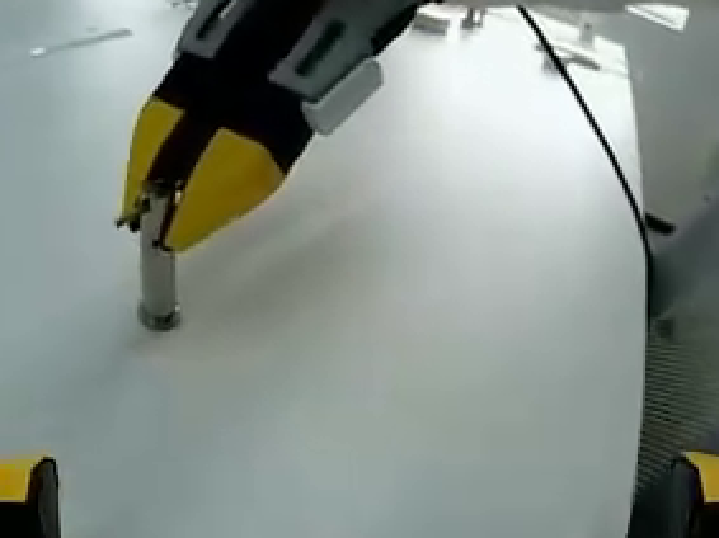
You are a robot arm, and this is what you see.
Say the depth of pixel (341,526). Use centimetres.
15.9 cm

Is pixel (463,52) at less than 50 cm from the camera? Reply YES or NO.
NO

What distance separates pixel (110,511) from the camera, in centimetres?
14.3 cm

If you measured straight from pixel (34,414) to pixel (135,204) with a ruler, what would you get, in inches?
3.4 in

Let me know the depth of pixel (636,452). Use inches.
8.1 in

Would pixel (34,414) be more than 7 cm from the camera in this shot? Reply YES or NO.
YES

